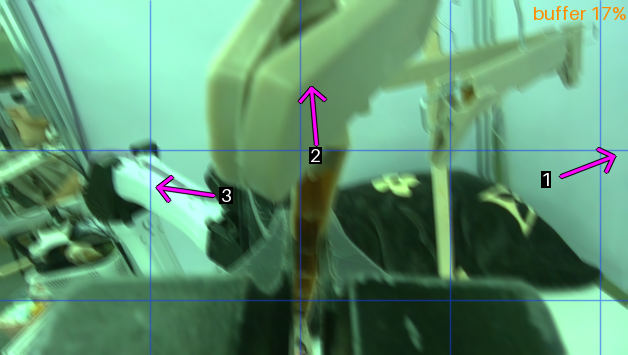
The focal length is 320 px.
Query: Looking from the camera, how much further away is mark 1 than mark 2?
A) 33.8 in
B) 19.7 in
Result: B
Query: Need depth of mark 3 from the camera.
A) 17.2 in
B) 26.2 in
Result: A
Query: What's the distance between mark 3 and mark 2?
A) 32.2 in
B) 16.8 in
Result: B
